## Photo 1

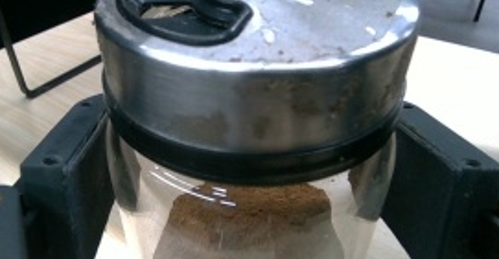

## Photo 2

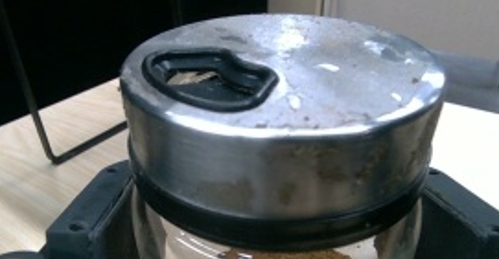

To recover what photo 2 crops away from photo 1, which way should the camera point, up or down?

down

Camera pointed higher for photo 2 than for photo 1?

yes

